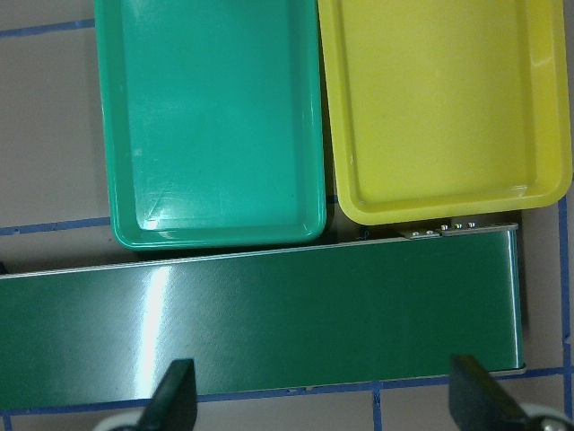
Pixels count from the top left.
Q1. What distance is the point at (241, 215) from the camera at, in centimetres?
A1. 50.7

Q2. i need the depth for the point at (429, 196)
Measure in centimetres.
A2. 49.9

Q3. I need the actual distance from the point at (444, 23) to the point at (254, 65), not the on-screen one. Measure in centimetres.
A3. 22.5

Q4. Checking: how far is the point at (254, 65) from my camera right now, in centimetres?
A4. 49.1

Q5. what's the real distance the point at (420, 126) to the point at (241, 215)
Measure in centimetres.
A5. 23.7

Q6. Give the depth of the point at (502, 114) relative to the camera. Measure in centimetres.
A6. 48.8

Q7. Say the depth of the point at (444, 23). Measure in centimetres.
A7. 48.1

